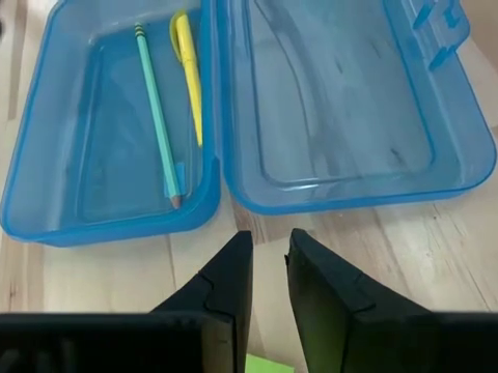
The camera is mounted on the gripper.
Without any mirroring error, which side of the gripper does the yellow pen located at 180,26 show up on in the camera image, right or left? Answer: left
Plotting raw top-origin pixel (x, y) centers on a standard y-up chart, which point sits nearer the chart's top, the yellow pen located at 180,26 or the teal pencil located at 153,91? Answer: the teal pencil
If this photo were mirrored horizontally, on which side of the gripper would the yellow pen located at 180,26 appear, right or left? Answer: right
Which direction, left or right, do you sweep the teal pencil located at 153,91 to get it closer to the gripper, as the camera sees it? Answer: right
